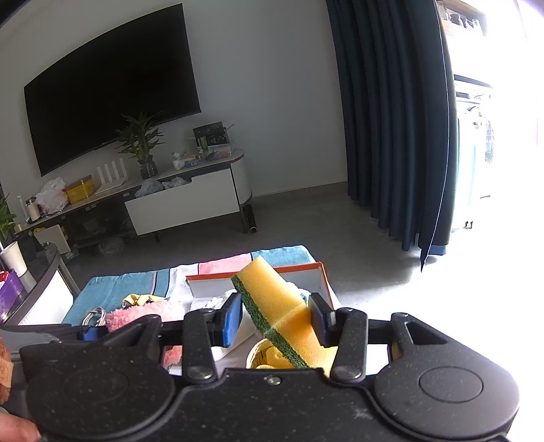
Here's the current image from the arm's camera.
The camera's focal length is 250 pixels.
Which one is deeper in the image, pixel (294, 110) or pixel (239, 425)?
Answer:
pixel (294, 110)
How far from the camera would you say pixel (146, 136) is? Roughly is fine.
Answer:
120cm
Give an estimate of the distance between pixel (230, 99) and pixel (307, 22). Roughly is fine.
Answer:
71cm
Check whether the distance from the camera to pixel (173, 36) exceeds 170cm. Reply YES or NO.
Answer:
NO
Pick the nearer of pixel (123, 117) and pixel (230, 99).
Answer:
pixel (123, 117)
